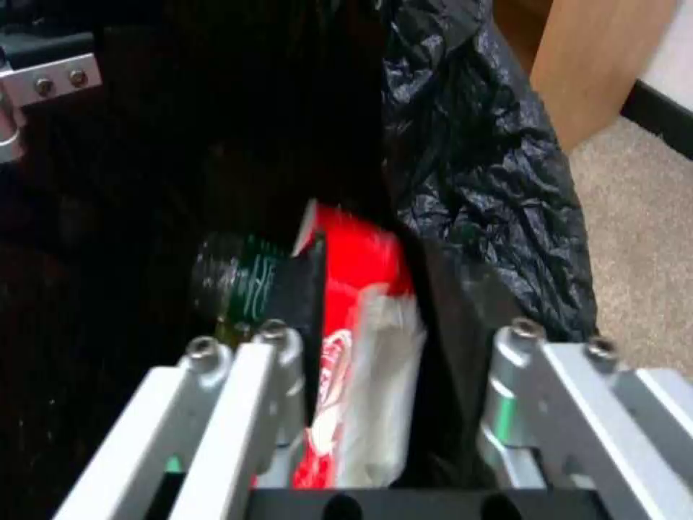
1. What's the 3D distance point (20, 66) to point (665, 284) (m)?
Just about 0.669 metres.
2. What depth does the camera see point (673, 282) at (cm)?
Around 48.5 centimetres.
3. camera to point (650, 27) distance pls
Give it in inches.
It's 21.2 inches away.
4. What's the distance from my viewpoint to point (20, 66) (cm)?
That's 12.5 centimetres.
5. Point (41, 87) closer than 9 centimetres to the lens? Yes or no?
No
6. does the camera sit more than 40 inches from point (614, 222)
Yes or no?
No
